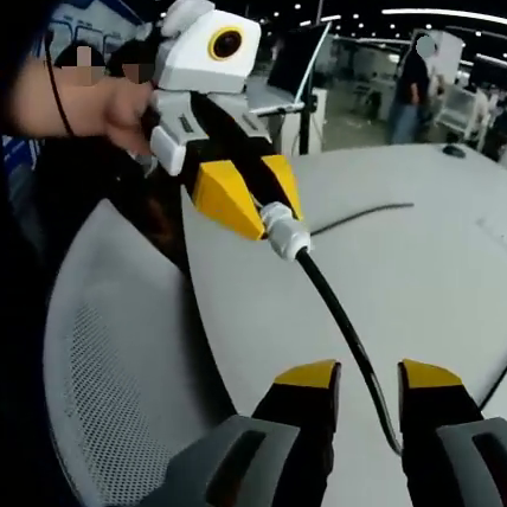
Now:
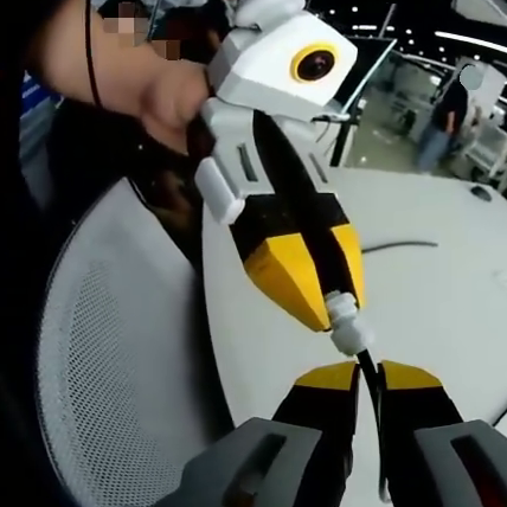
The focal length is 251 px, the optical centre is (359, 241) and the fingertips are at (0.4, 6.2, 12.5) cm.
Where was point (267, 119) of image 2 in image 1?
[202, 96]
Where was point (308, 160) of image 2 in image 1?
[241, 119]
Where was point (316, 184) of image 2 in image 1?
[248, 132]
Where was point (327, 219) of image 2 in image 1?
[257, 152]
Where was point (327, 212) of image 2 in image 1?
[257, 148]
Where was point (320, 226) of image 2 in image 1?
[252, 159]
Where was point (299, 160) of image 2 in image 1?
[232, 119]
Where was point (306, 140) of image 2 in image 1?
[238, 106]
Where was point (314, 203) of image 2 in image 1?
[246, 144]
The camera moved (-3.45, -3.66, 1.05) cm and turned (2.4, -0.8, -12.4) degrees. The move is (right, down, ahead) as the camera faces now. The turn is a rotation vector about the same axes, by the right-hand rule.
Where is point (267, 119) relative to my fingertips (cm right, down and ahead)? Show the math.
In image 1: (202, 96)
Lens distortion: too large to triangulate
Depth by eye ~ 13.7 cm
Right of the camera ~ -5.8 cm
Down from the camera ~ -7.7 cm
Offset = (right, down, depth) - fingertips = (-5.8, -7.7, 13.7) - (0.4, 6.2, 12.5) = (-6.2, -13.9, 1.2) cm
Is that point where the fingertips would close? no
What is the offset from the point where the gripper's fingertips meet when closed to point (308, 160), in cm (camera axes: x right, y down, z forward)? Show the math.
In image 1: (241, 119)
Lens distortion: too large to triangulate
Depth by eye ~ 14.8 cm
Right of the camera ~ -3.1 cm
Down from the camera ~ -5.0 cm
Offset = (right, down, depth) - fingertips = (-3.1, -5.0, 14.8) - (0.4, 6.2, 12.5) = (-3.5, -11.2, 2.3) cm
Is that point where the fingertips would close? no
